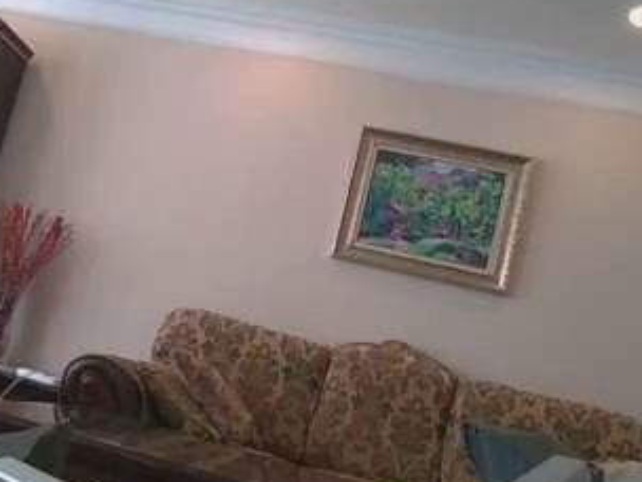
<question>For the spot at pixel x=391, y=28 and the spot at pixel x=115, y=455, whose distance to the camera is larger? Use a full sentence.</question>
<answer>Between the spot at pixel x=115, y=455 and the spot at pixel x=391, y=28, the one that lies farther from the camera is the spot at pixel x=391, y=28.</answer>
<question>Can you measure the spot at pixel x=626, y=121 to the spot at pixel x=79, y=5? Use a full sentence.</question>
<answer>Taking depth into account, the spot at pixel x=626, y=121 and the spot at pixel x=79, y=5 are 2.71 meters apart.</answer>
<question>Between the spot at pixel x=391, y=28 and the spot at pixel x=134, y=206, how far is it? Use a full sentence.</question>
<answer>As the crow flies, the spot at pixel x=134, y=206 to the spot at pixel x=391, y=28 is 1.49 meters.</answer>
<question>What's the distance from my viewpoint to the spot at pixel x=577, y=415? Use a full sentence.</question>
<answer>The camera sees the spot at pixel x=577, y=415 at a depth of 3.30 meters.</answer>
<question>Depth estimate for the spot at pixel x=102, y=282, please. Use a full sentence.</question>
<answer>The spot at pixel x=102, y=282 is at a depth of 3.84 meters.</answer>
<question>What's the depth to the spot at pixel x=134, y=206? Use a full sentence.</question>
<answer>The distance from the camera to the spot at pixel x=134, y=206 is 3.91 meters.</answer>
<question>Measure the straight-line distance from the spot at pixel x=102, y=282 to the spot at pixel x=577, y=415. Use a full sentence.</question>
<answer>The estimated distance from the spot at pixel x=577, y=415 to the spot at pixel x=102, y=282 is 2.15 meters.</answer>
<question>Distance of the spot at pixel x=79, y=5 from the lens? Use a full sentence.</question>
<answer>Looking through the camera, the spot at pixel x=79, y=5 is about 4.17 meters away.</answer>
